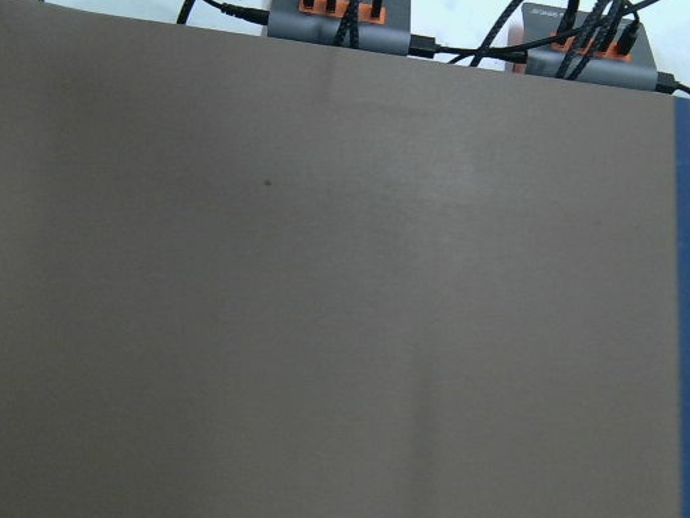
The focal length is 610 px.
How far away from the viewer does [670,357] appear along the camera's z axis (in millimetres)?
296

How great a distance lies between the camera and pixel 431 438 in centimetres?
27.6

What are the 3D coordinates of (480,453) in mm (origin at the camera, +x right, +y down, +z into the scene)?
(61, 87, 277)

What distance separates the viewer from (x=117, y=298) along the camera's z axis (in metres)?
0.275

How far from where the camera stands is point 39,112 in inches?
11.41

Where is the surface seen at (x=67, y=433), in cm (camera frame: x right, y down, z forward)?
(-11.4, 7.2, 26.0)

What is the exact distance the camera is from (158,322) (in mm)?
274

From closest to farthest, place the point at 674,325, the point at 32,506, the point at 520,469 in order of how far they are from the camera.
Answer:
1. the point at 32,506
2. the point at 520,469
3. the point at 674,325

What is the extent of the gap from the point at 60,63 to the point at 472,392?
0.817 feet

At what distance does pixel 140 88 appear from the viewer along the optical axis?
11.73 inches

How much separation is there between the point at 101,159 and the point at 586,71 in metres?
0.294

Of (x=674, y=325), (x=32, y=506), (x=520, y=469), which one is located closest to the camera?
(x=32, y=506)

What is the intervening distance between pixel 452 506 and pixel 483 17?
34.5 centimetres

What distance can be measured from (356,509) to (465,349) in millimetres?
85

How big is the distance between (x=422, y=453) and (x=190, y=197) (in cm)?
15.7

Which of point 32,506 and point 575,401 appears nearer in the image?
point 32,506

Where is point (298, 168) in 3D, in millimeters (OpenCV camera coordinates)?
(-23, -44, 298)

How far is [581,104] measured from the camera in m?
0.324

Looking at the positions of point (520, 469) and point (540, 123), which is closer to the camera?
point (520, 469)

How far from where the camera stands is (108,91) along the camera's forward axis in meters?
0.296

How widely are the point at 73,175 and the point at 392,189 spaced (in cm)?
14.9

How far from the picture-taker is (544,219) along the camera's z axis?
0.306 m

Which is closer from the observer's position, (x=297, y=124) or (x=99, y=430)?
(x=99, y=430)
